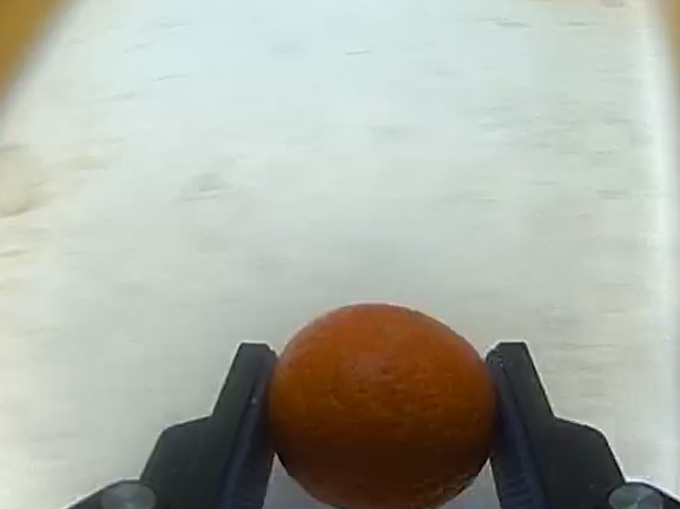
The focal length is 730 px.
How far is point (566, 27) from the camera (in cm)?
28.1
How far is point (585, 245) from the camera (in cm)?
22.0
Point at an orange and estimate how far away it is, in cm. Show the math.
Pixel: (378, 408)
Endpoints: (268, 410), (494, 410)
Apparent size = 494 − 268 = 226 px
Actual size ≈ 3.4 cm
Depth = focal length × actual size / apparent size = 730 × 3.4 / 226 = 11.0 cm
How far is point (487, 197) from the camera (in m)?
0.223
